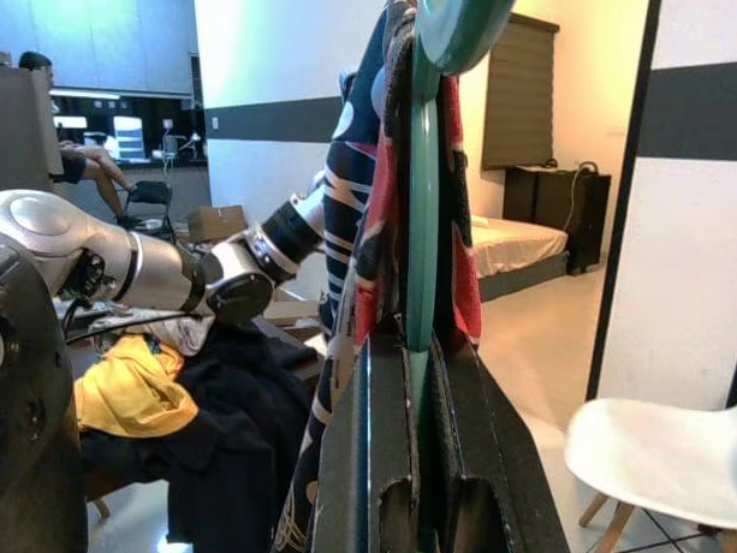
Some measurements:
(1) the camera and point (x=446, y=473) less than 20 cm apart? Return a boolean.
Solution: True
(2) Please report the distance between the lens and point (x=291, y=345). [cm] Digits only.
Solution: 86
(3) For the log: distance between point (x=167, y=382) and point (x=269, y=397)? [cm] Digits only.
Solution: 16
